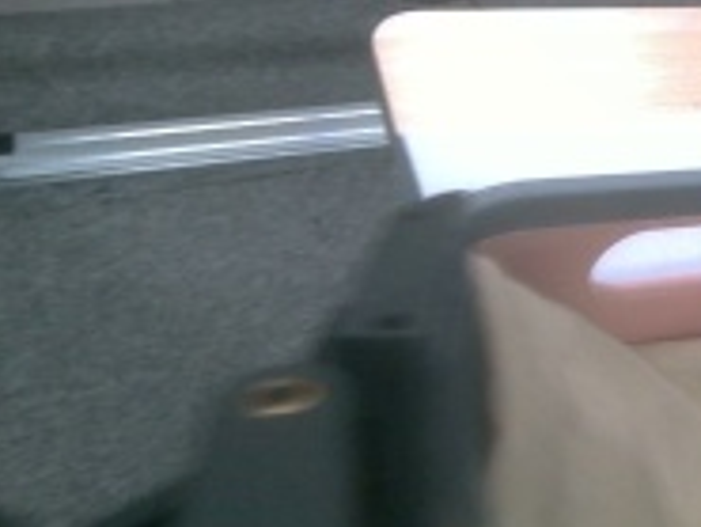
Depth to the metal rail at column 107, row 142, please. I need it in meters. Looks like 1.166 meters.
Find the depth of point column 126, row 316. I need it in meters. It's roughly 1.021 meters from the lens.
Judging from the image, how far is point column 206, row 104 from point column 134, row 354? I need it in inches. Approximately 16.1 inches.
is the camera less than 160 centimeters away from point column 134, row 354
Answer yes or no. yes
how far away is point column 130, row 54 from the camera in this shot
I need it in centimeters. Estimated at 129.2 centimeters.
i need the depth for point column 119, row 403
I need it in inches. That's 37.7 inches.
